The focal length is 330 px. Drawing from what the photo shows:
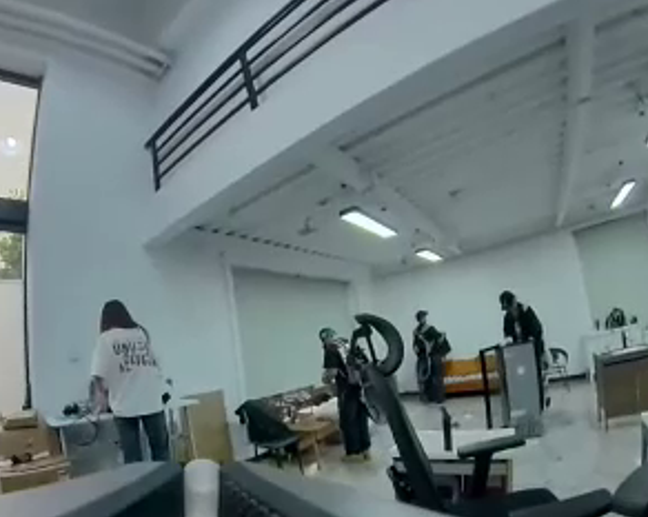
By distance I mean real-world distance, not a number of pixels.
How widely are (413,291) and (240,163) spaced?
431.7cm

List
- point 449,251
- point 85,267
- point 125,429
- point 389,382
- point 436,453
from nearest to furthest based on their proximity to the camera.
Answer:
point 389,382, point 436,453, point 125,429, point 85,267, point 449,251

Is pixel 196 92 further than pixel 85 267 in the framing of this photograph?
Yes

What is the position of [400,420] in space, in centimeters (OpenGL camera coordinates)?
(18.6, -35.0, -72.4)

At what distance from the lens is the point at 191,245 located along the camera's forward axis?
3.58 meters

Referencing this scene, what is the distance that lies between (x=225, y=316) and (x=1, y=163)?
9.680 feet

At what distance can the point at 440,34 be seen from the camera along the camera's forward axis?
1.64m

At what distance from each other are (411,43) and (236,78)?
1597 mm

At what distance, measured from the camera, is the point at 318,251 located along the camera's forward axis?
5.53 meters

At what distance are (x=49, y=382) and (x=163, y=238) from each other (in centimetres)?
174.3

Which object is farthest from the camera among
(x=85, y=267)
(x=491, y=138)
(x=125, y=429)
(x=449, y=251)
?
(x=449, y=251)

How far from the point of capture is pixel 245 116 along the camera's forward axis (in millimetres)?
2439

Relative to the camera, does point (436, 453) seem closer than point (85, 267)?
Yes

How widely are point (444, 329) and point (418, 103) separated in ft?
13.37

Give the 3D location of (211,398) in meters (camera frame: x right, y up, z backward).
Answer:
(-1.102, -1.465, -3.151)

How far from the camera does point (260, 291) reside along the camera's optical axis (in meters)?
4.39

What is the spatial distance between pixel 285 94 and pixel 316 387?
12.896 feet

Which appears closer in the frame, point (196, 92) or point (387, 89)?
point (387, 89)

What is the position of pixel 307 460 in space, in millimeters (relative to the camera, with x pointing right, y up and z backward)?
(-62, -2099, -3208)

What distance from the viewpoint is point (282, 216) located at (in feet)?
12.42

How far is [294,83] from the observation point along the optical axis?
2150 millimetres

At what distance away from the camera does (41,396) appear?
5.866 feet

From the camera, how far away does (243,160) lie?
2364 millimetres
